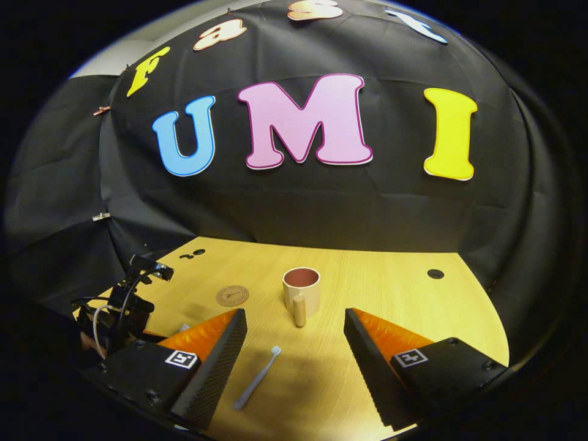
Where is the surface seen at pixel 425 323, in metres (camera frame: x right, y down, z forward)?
(0.269, 0.234, 0.279)

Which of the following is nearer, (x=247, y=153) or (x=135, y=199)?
(x=247, y=153)

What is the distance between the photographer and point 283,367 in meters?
0.242

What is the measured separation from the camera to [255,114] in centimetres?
47.0

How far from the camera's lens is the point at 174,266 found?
62.3cm

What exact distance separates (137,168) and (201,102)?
19.64 inches

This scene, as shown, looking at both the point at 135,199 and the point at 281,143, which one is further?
the point at 135,199

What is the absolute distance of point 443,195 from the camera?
439 mm

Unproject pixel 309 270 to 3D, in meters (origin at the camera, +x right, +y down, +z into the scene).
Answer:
(0.032, 0.120, 0.403)

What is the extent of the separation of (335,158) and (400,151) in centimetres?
17.6

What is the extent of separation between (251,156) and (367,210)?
0.380 meters

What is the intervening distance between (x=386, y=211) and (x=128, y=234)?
117.0cm

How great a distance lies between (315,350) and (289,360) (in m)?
0.051

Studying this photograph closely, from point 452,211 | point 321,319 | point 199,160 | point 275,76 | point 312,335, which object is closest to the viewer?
point 312,335

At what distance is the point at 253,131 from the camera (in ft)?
1.626

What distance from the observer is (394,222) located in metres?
0.535

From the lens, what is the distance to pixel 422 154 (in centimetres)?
40.8

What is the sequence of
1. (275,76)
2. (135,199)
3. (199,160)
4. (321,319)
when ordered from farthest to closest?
(135,199) → (199,160) → (275,76) → (321,319)

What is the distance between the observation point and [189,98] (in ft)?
1.541

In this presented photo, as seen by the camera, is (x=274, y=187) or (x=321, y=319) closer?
(x=321, y=319)

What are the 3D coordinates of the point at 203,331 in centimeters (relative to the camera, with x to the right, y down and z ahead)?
(-5.8, 8.0, 9.8)

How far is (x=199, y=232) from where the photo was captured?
83.3 cm

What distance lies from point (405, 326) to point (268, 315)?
293mm
